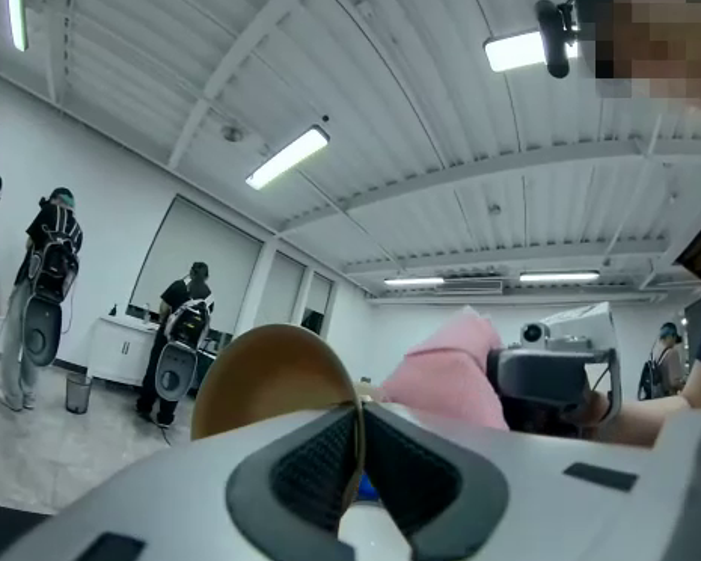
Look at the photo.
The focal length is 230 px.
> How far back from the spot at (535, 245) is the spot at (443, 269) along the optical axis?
Approx. 1.34 m
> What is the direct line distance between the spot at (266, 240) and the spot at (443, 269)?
Approx. 3.28 m
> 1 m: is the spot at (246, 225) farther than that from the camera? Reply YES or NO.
YES
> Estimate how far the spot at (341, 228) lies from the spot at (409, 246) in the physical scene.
Approx. 1.16 m
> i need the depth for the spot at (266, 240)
Approx. 3.78 m
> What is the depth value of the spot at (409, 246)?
Approx. 3.73 m
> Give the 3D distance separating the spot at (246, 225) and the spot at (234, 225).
Approx. 0.21 m
